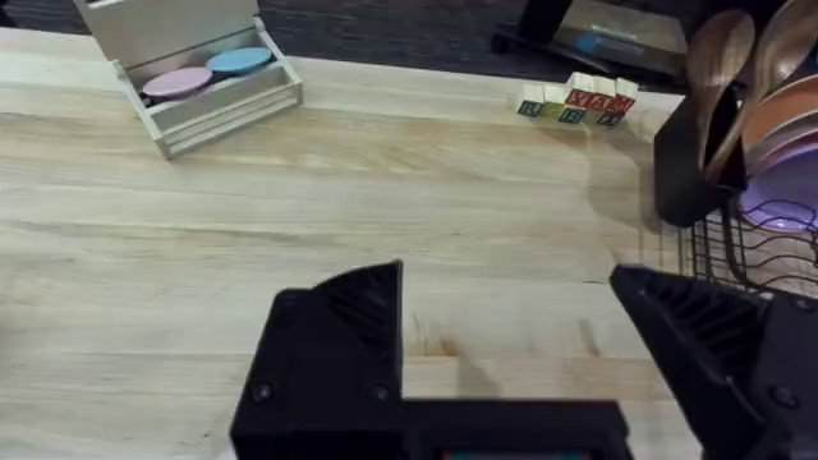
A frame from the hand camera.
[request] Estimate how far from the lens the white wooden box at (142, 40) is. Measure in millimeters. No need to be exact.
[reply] 554
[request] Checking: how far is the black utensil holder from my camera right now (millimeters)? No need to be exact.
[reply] 540
